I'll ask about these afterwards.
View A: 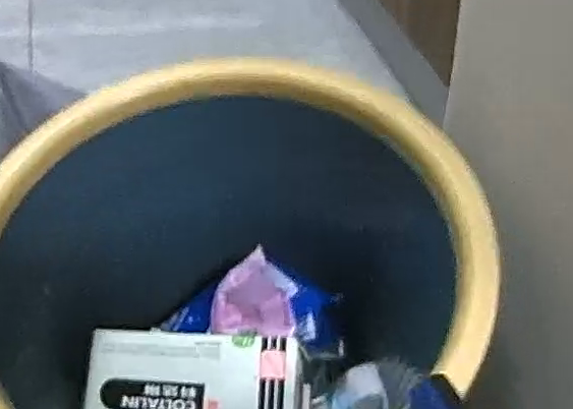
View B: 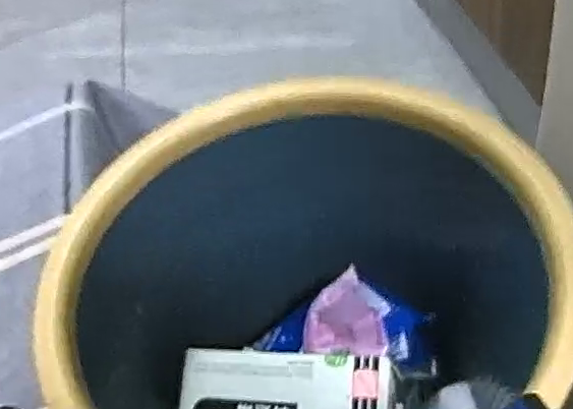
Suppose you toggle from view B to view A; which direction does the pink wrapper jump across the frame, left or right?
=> left
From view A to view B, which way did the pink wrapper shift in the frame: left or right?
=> right
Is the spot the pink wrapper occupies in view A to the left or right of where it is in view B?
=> left
